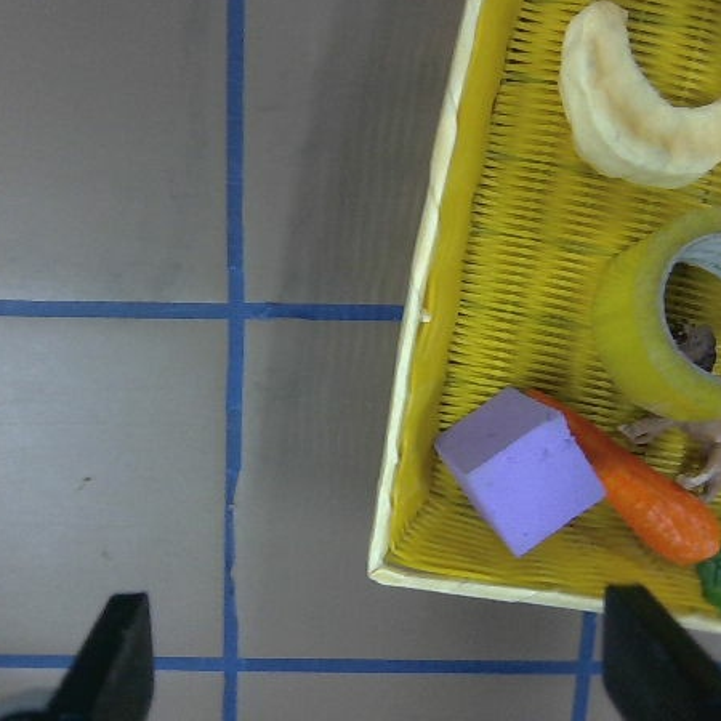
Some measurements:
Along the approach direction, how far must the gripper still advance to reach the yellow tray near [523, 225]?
~11.5 inches
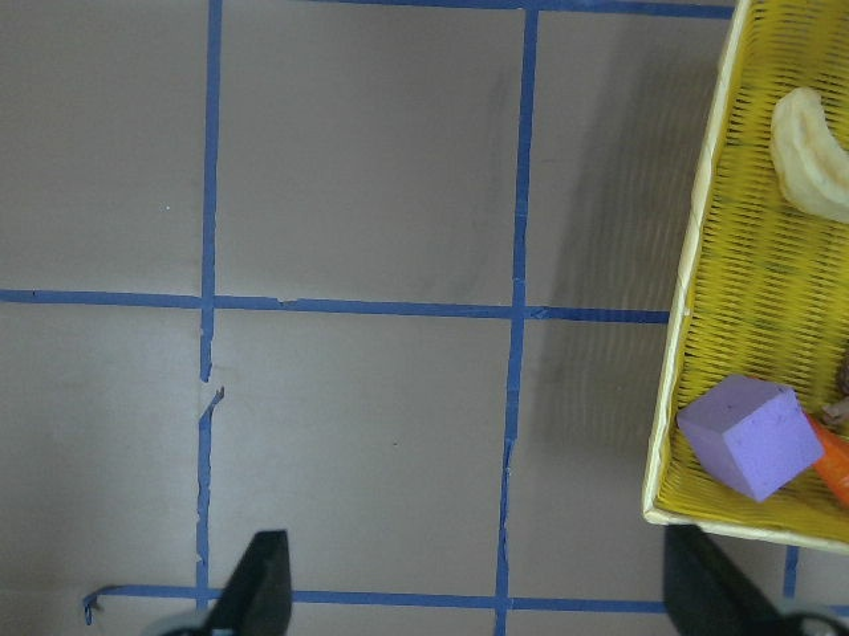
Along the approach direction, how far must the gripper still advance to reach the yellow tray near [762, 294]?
~13.0 inches
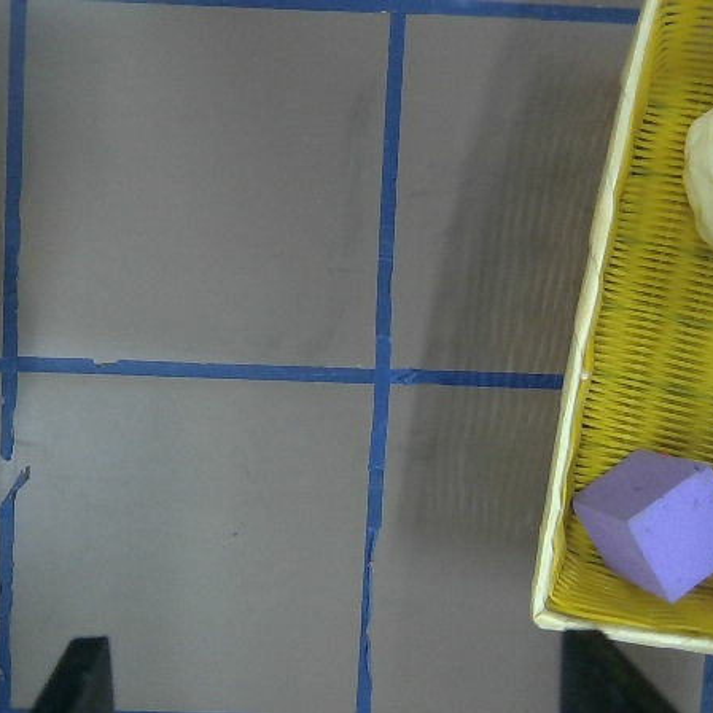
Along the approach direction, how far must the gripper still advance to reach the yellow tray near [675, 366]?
~13.0 inches
